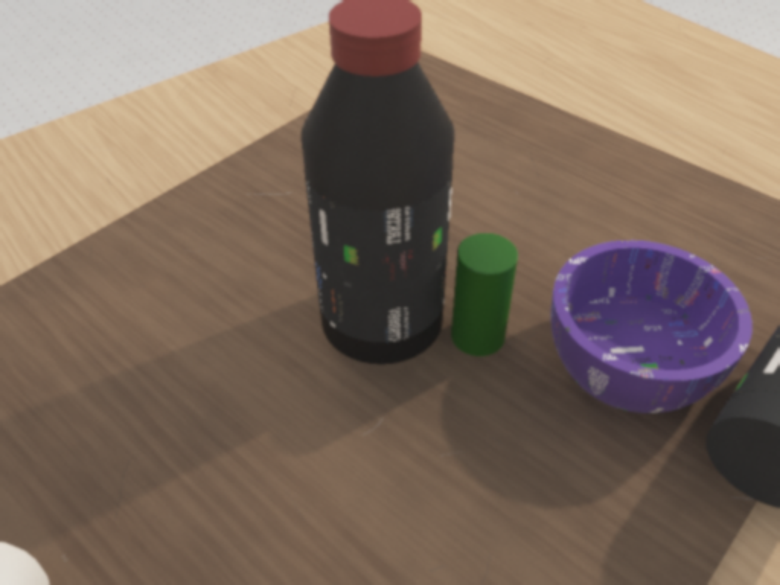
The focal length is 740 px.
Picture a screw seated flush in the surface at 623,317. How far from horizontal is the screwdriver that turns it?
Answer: 90°
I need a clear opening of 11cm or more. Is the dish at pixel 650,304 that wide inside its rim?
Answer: nope
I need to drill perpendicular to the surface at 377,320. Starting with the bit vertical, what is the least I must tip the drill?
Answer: 90°
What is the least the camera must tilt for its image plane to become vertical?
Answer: 46°
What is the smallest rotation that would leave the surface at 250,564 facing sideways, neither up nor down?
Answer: 90°
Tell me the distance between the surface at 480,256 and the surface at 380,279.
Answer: 4cm
